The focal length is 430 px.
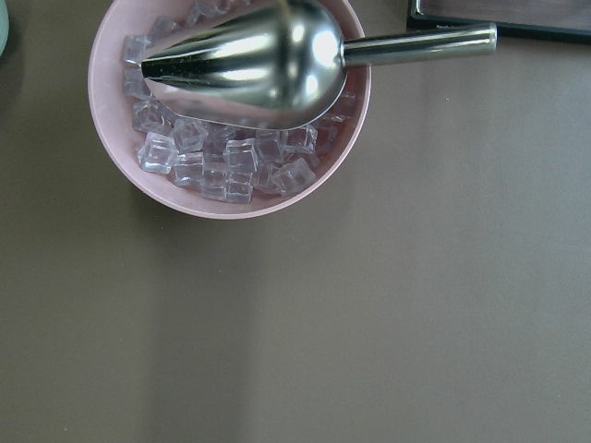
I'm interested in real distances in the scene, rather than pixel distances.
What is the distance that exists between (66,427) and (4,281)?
0.145 meters

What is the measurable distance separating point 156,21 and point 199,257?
0.652 feet

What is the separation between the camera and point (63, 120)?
1.314ft

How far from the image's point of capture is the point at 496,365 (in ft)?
1.246

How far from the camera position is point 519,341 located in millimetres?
380

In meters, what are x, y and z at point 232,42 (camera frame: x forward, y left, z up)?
(0.284, 0.043, 0.118)

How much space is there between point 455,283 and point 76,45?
417 millimetres

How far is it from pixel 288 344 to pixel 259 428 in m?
0.079

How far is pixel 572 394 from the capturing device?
377 millimetres

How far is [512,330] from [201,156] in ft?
1.019

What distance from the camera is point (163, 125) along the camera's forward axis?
1.104 feet

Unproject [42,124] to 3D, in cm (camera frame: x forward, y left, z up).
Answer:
(40.1, 23.9, 9.0)

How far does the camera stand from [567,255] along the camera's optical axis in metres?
0.383

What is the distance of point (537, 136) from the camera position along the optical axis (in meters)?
0.389

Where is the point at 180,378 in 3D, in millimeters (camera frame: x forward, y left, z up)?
(386, 105, -144)

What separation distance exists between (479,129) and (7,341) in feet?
1.559

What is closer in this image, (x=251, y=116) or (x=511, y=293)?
(x=251, y=116)

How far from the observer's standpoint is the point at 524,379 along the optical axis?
0.379 meters

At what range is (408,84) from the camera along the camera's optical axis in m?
0.395

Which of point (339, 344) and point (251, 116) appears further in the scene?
point (339, 344)
